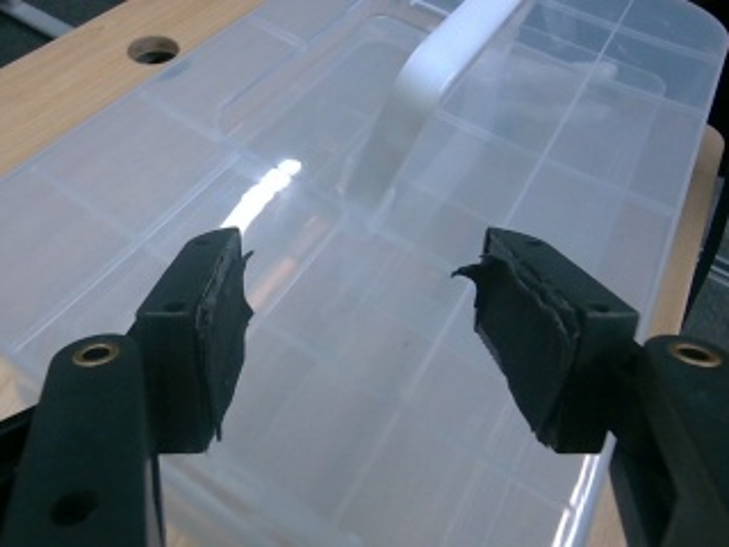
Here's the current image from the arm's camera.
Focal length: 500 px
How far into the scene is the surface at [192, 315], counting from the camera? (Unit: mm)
The surface at [192, 315] appears at a camera distance of 75 mm.
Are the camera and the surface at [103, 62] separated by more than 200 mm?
Yes
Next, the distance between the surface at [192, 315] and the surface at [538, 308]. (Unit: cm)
Measured point to point, the surface at [192, 315] and the surface at [538, 308] are 5.9 cm apart.
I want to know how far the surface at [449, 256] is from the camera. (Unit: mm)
In this image, the depth of the surface at [449, 256] is roughly 366 mm.
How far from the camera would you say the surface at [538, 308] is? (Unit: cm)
The surface at [538, 308] appears at a camera distance of 9.0 cm.
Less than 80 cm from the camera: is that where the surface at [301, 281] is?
Yes
